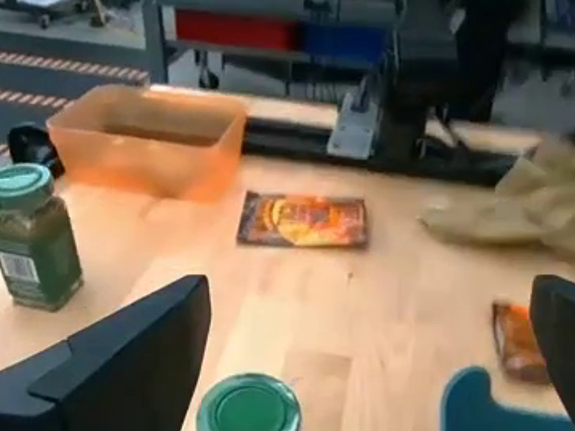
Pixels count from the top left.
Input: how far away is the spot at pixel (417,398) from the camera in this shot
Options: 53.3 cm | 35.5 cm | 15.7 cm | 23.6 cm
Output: 35.5 cm
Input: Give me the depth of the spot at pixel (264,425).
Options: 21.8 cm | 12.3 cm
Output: 21.8 cm
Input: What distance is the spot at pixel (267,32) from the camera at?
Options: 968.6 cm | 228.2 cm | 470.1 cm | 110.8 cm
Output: 228.2 cm
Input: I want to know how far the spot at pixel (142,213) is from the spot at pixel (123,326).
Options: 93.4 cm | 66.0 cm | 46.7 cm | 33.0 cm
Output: 46.7 cm
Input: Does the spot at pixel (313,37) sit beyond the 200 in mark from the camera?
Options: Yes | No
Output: No
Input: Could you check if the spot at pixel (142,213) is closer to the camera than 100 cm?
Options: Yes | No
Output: Yes
